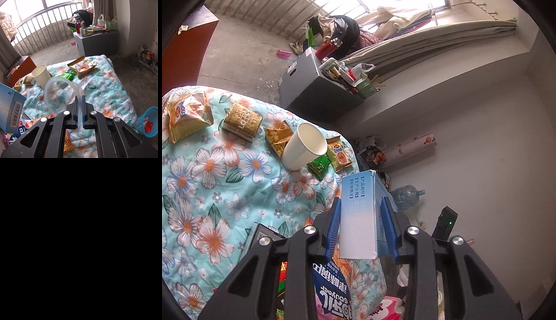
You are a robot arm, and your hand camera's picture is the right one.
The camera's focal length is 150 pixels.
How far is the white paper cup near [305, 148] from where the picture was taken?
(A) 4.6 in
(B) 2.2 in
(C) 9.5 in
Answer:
(C) 9.5 in
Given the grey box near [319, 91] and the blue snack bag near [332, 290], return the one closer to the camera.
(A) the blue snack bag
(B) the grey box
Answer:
(A) the blue snack bag
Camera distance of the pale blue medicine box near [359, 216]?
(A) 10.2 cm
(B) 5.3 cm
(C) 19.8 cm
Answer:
(A) 10.2 cm
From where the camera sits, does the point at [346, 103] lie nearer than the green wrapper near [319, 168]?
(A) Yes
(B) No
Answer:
(B) No
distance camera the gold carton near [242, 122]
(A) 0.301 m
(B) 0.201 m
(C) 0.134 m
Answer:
(B) 0.201 m
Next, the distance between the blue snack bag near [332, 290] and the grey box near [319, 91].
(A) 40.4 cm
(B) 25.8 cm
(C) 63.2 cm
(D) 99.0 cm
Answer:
(D) 99.0 cm
